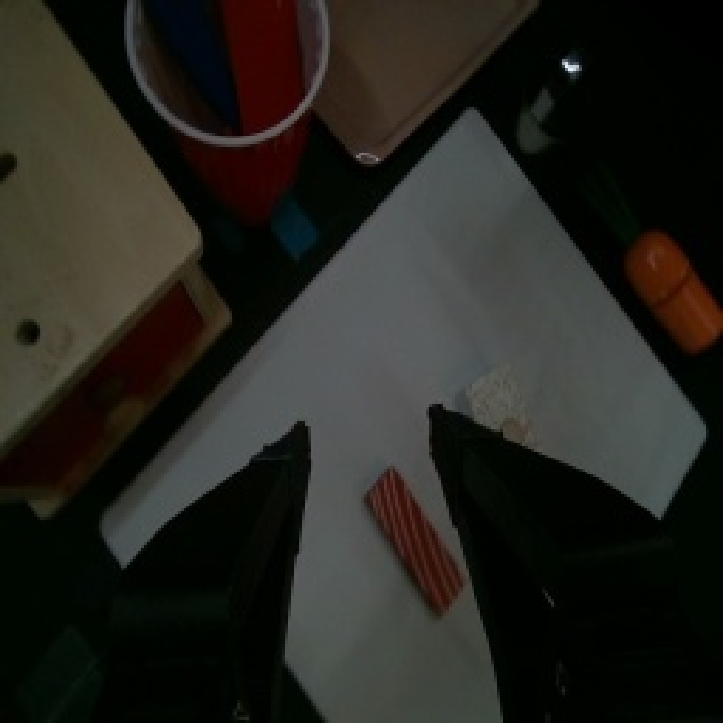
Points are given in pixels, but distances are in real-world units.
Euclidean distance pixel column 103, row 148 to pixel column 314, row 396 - 16.9 centimetres
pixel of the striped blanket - not found
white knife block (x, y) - no white knife block in view
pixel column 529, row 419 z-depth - 32.8 centimetres
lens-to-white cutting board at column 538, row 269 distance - 35.0 centimetres
